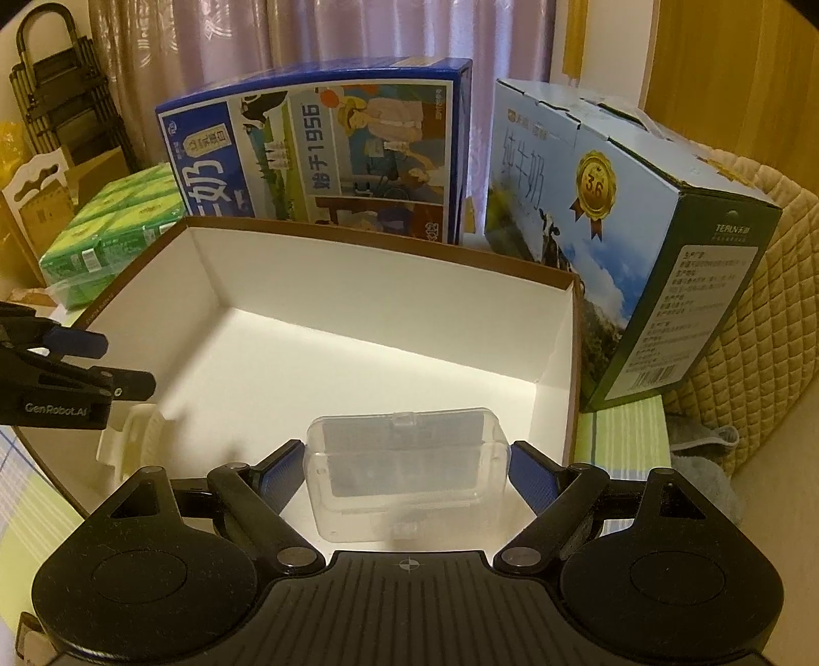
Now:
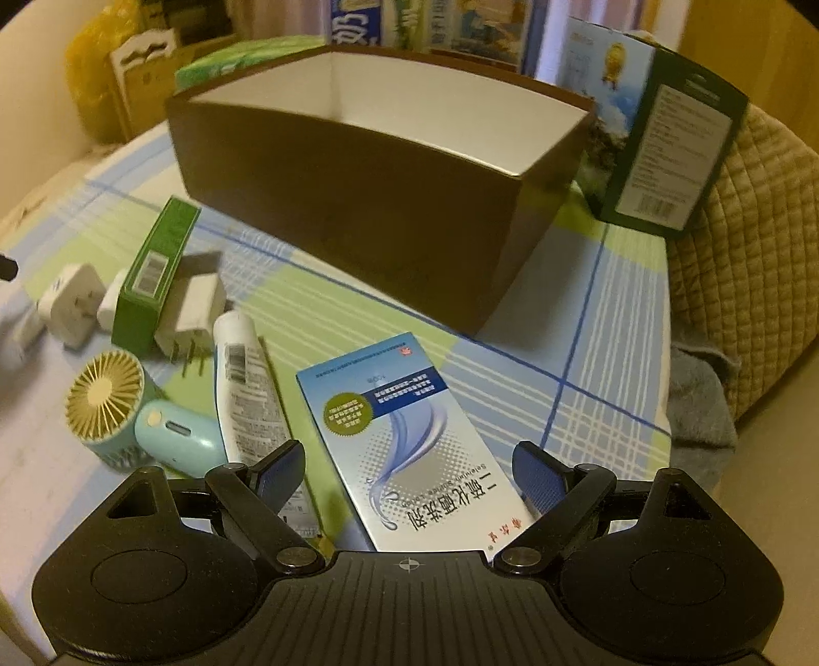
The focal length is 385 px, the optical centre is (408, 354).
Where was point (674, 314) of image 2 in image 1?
[663, 408]
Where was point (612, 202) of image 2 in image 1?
[603, 392]
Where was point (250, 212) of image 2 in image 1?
hidden
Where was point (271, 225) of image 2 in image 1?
hidden
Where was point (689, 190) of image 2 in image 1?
[694, 345]
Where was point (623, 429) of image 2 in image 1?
out of view
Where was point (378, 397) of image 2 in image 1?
out of view
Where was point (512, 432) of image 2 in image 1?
out of view
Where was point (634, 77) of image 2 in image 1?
[639, 234]
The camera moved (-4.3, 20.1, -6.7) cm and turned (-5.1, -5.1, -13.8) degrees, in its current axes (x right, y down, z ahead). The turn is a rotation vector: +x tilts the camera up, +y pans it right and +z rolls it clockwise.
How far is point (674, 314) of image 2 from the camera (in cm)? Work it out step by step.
In image 1: (663, 408)
Lens distortion: too large to triangulate
Depth ≈ 52.2 cm
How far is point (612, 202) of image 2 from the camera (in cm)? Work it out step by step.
In image 1: (603, 392)
Lens distortion: too large to triangulate
Depth ≈ 32.9 cm
